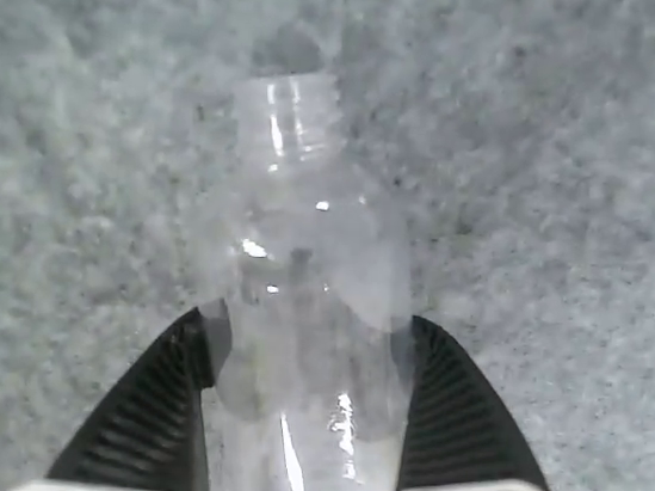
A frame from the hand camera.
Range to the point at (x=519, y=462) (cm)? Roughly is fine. 8
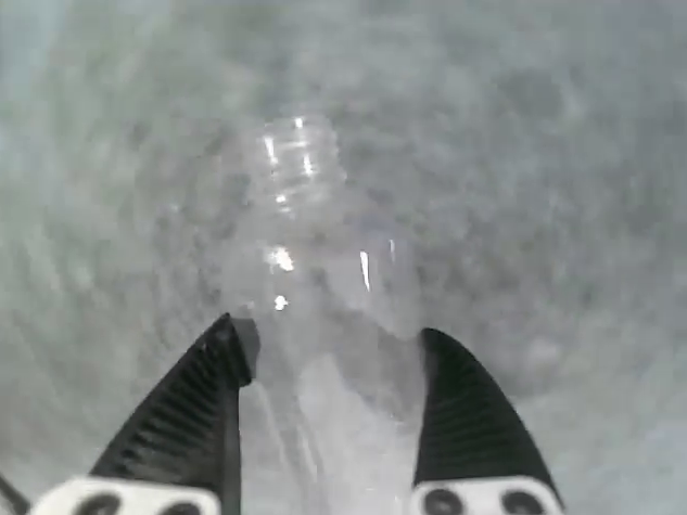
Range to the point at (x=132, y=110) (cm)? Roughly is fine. 12
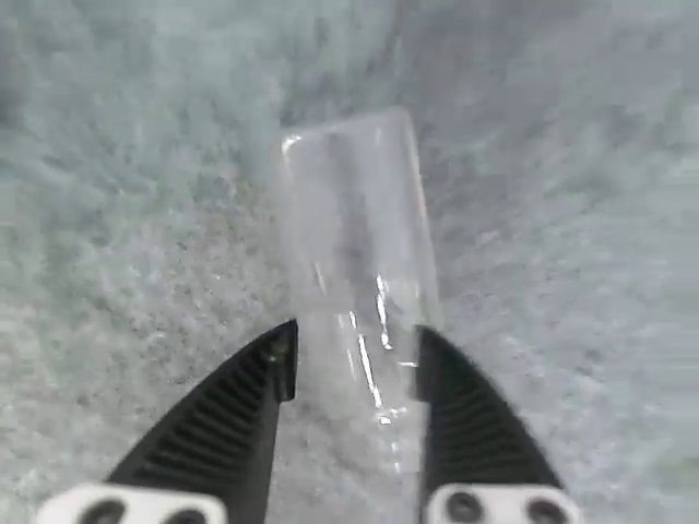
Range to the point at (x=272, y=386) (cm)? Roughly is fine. 11
